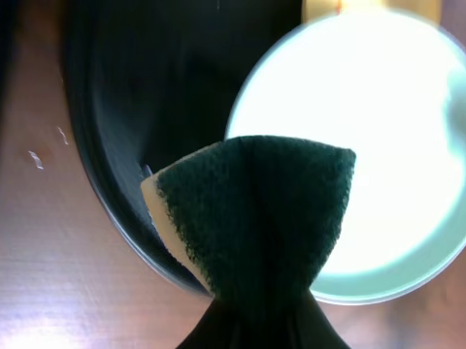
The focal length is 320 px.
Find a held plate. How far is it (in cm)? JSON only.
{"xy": [387, 145], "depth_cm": 21.9}
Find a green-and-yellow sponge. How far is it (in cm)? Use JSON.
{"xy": [260, 209], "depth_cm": 7.5}
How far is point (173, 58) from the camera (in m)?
0.223
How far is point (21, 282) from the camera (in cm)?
18.5
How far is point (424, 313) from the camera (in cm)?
52.1
